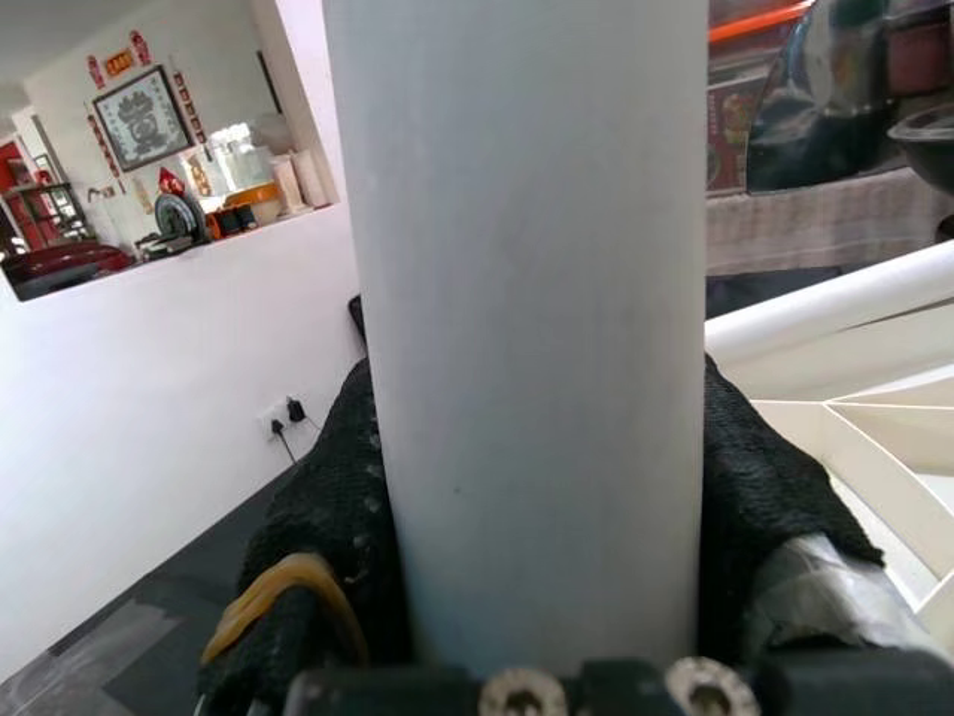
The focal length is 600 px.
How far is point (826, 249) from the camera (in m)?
0.902
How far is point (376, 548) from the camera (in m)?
0.059
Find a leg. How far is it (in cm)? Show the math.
Location: (523, 297)
Endpoints: (370, 336), (702, 336)
Apparent span = 702 - 370 = 332 px
Physical span ~ 3.3 cm
Depth = focal length * physical span / apparent span = 600 * 3.3 / 332 = 6.0 cm
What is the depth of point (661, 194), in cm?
6.2
